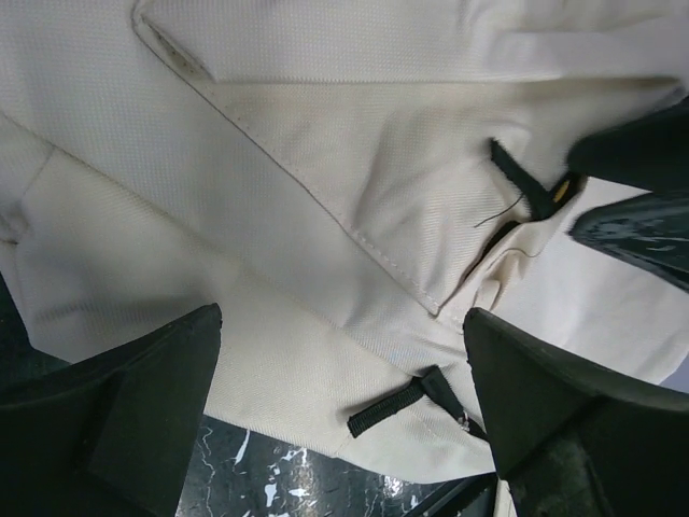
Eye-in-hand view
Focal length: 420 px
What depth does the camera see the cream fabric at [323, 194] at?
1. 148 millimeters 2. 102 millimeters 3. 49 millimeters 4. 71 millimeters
1. 148 millimeters
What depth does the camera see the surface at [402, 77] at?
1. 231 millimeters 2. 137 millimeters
2. 137 millimeters
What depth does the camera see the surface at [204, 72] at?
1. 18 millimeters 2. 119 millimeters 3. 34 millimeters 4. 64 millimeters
2. 119 millimeters
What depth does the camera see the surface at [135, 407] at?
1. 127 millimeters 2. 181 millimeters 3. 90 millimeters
3. 90 millimeters
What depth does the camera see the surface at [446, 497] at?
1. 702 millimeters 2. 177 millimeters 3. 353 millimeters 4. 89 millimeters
3. 353 millimeters
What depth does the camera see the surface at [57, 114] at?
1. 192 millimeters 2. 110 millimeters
2. 110 millimeters
